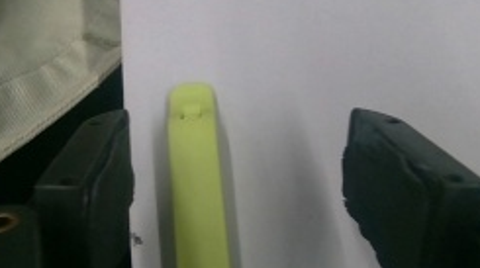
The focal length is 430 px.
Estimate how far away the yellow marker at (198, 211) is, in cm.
11.4
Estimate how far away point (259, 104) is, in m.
0.126
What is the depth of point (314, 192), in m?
0.118
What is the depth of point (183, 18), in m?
0.138
